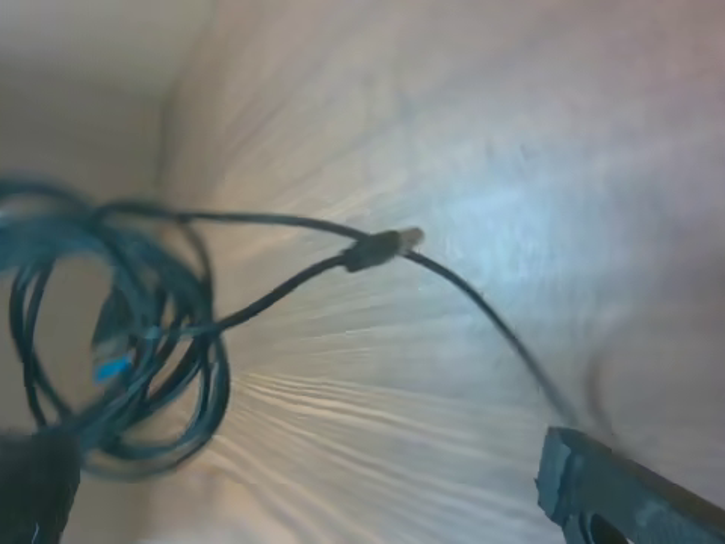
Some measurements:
Prompt: Which way is the small plug at column 391, row 242, left or right of the gripper jaws?
Response: With respect to the fingers, the small plug at column 391, row 242 is located on the right.

Prompt: The small plug at column 391, row 242: how far in front of the fingers, along the direction the hand points?
Response: The fingertips would draw level with the small plug at column 391, row 242 after a forward move of 0.226 metres.

